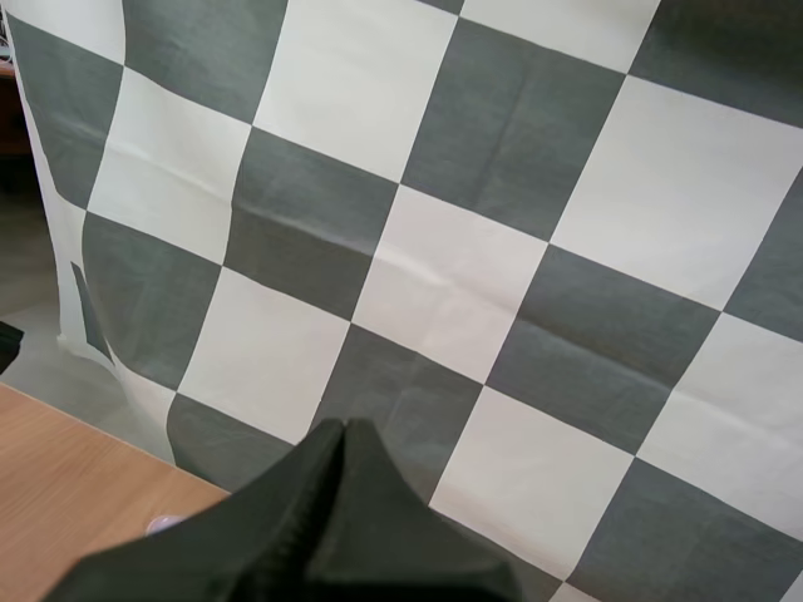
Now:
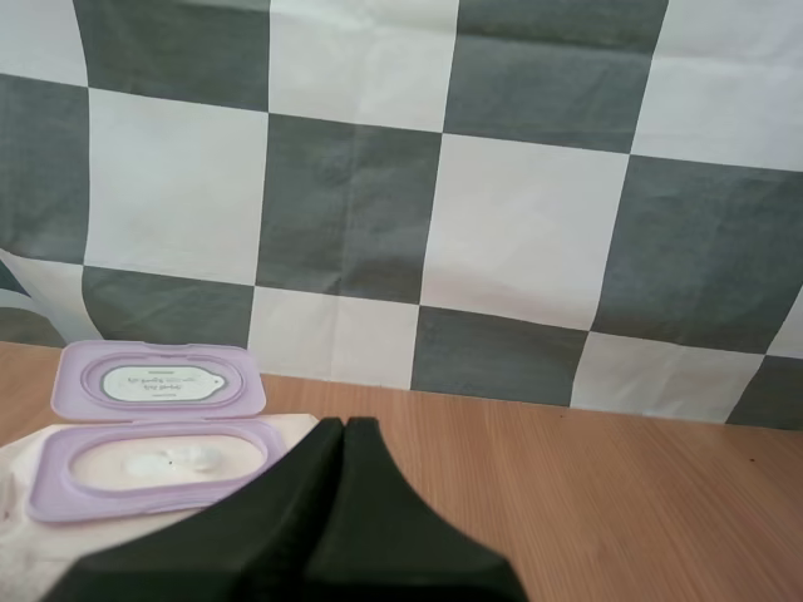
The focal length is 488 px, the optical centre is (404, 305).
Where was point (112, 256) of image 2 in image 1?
[199, 391]
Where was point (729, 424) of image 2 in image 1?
out of view
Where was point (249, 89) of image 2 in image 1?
[340, 302]
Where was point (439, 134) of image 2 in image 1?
[481, 385]
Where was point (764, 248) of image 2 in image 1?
[736, 577]
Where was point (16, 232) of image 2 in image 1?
[137, 354]
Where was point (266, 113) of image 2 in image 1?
[349, 322]
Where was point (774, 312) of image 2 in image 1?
out of view
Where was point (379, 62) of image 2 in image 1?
[449, 315]
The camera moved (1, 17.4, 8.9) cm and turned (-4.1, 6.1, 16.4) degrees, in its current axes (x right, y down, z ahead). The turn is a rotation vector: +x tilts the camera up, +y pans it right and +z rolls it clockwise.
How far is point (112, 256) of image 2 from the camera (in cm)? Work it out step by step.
Match in image 1: (199, 391)
Lens distortion: small
Corrected for the turn = (199, 391) rotated by (4.1, -6.1, -16.4) degrees = (169, 423)
Shift in y = 423 - 256 = 167 px
Pixels from centre = 423 - 305 = 118 px
Depth = (focal length * move down - pixels from centre * move ahead) / shift = (488 * 17.4 - 118 * 8.9) / 167 = (8491.2 - 1050.2) / 167 = 7441 / 167 = 44.6 cm
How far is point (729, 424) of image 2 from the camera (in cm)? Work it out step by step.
Match in image 1: out of view, so can't triangulate
Depth by eye: about 47.2 cm
